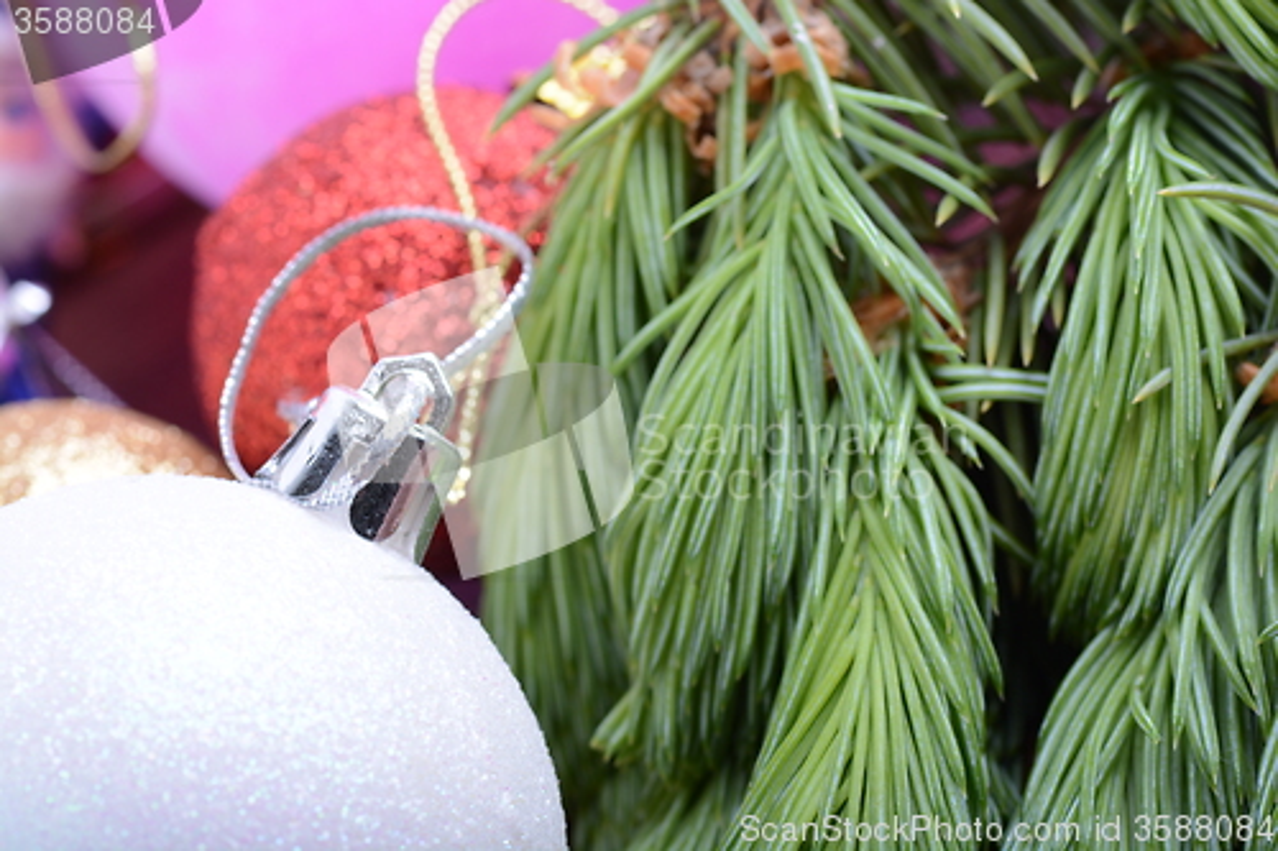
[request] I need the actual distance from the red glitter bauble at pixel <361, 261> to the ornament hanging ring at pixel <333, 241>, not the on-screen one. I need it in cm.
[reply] 1.6 cm.
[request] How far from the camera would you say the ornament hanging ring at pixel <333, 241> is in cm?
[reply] 20.3 cm.
